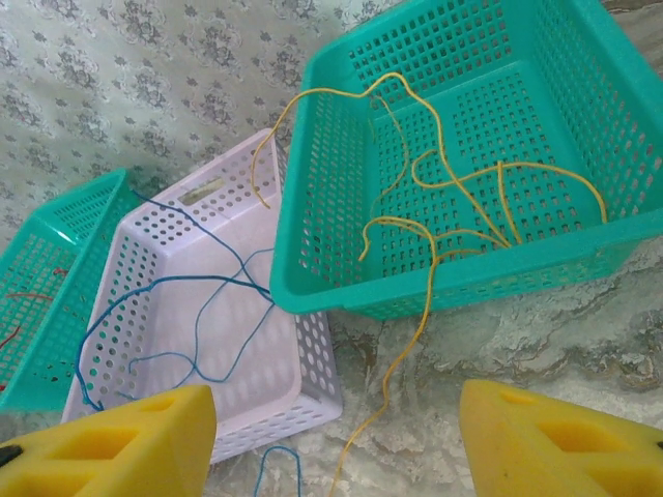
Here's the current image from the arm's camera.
the teal plastic basket at pixel [535, 80] alignment move from the gripper axis (millimeters; use signs: + is right and up):
(211, 53)
the teal plastic basket at pixel [535, 80] along-axis offset from the fingertips (millimeters):
382
